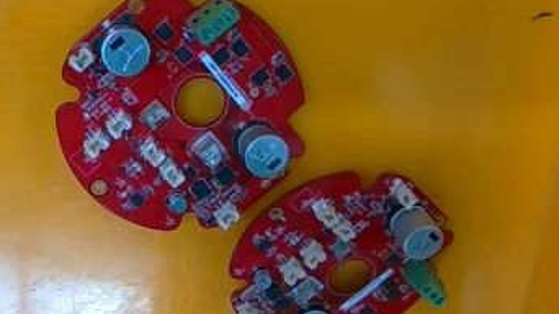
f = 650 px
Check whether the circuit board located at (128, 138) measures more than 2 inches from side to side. Yes
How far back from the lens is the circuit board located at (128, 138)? I'd estimate 9.3 inches.
